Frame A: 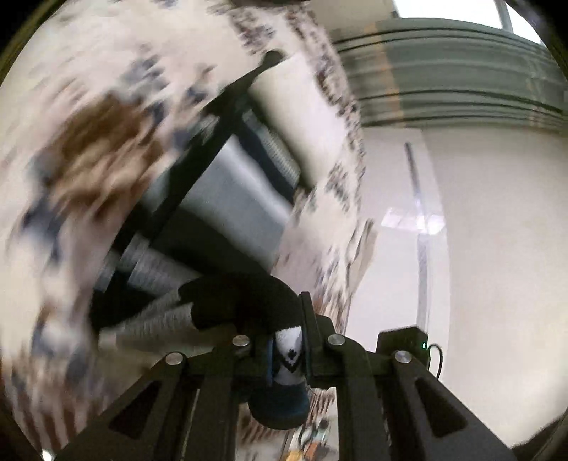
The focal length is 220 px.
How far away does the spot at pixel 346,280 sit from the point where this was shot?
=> 74.7 centimetres
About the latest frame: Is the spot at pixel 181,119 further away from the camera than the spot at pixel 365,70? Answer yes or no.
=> No
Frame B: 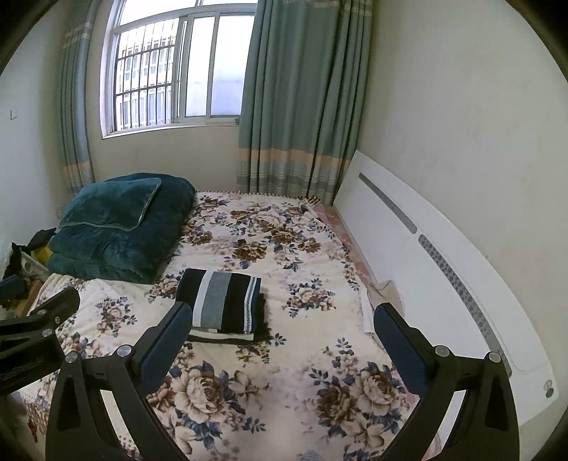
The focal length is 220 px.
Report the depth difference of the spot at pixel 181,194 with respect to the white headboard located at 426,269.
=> 41.0 centimetres
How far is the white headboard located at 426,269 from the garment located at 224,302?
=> 73.1 centimetres
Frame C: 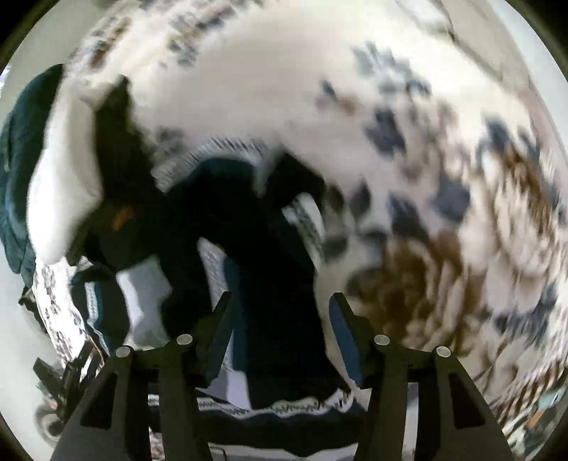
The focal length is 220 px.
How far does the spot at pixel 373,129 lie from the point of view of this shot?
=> 12.1 centimetres
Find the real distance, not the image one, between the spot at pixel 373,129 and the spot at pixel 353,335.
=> 12.2 centimetres
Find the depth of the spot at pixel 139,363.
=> 6.0 centimetres
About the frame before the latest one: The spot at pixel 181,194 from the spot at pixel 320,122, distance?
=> 102.0 centimetres
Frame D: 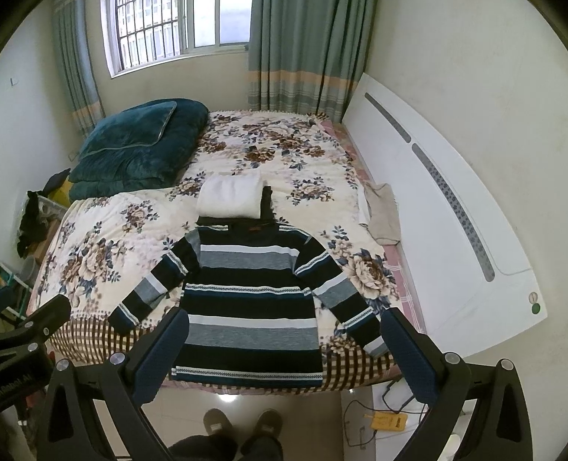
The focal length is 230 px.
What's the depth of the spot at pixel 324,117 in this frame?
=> 153.7 centimetres
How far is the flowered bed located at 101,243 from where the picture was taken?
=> 77.0 centimetres
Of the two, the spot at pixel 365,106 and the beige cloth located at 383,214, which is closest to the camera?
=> The beige cloth located at 383,214
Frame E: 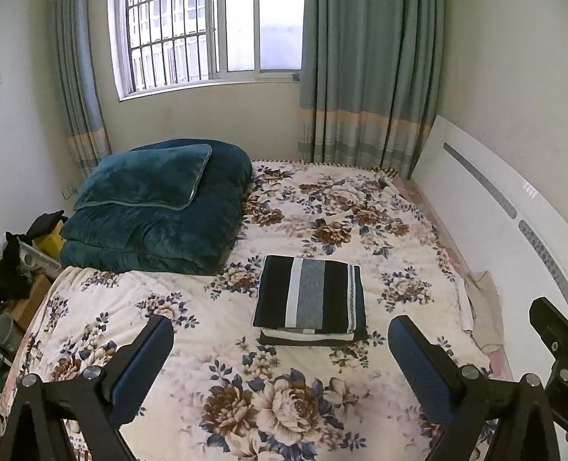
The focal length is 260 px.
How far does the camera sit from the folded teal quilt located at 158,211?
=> 89.1 centimetres
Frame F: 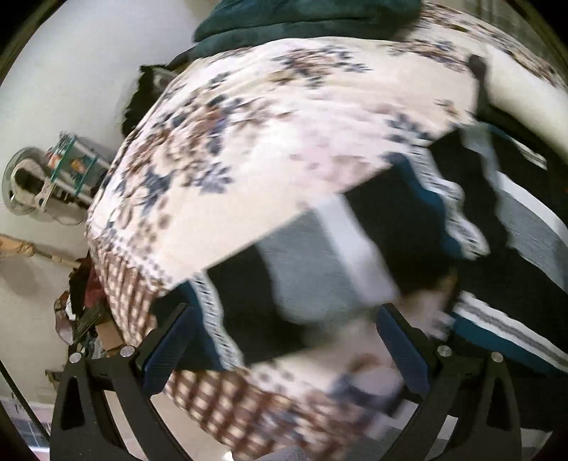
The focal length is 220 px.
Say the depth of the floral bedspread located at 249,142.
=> 28.8 centimetres
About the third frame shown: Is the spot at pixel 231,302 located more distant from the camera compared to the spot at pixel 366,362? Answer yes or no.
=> Yes
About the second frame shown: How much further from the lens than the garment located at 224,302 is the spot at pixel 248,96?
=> 55.2 centimetres
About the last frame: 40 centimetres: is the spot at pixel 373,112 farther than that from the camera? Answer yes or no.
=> No
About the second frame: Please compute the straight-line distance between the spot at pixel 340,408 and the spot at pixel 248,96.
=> 164.6 centimetres
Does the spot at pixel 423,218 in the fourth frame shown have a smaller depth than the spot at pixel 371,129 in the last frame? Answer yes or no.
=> No
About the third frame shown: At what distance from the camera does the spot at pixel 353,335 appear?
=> 7.9 centimetres
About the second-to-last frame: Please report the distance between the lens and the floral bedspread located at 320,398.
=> 54.4 centimetres
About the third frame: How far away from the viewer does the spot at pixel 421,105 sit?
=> 11.0 centimetres
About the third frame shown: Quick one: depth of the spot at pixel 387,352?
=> 6.6 centimetres
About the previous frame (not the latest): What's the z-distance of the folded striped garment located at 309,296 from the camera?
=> 64.1 centimetres
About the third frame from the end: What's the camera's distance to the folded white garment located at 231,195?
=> 85.7 centimetres
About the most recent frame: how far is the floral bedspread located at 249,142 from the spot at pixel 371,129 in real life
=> 16.9 centimetres
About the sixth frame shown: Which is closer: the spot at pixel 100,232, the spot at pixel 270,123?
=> The spot at pixel 270,123
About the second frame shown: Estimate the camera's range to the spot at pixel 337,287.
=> 90.6 centimetres
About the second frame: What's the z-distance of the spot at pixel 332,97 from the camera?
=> 121.1 centimetres
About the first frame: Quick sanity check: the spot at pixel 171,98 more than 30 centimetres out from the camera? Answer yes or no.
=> No
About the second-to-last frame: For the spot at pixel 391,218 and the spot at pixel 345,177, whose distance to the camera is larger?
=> The spot at pixel 345,177
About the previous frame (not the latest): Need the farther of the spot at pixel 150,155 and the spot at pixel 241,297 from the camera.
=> The spot at pixel 150,155
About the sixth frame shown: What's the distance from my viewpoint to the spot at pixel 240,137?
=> 29.9 centimetres
